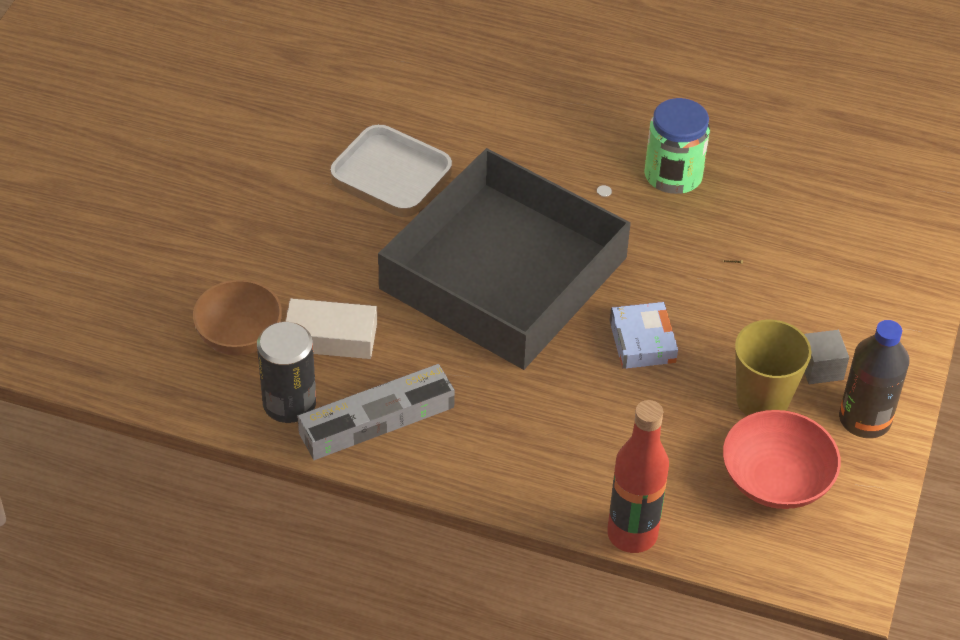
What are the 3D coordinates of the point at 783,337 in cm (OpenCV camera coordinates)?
(37.1, 2.1, 247.7)

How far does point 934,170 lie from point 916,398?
0.410 metres

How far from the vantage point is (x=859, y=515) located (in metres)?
2.406

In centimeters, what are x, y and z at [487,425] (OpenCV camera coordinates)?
(0.9, 12.9, 248.1)

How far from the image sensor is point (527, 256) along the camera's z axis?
2.661 m

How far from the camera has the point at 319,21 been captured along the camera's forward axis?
2.959 m

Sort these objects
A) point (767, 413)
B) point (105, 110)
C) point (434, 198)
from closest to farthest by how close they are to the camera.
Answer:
point (767, 413)
point (434, 198)
point (105, 110)

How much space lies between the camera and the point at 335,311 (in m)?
2.549

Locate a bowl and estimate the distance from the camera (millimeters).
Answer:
(235,315), 2580 millimeters

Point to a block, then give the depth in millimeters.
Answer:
(826, 357), 2504 millimeters

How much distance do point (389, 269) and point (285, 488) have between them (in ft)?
3.144

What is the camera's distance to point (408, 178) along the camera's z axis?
275.0cm

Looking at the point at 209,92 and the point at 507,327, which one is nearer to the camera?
the point at 507,327

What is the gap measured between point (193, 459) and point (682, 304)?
117.5 centimetres

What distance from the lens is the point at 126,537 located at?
3.371 m

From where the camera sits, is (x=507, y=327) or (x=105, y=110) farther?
(x=105, y=110)

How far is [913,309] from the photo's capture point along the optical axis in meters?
2.620

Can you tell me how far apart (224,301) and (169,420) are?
185 mm

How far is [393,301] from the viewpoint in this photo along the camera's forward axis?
2.609m
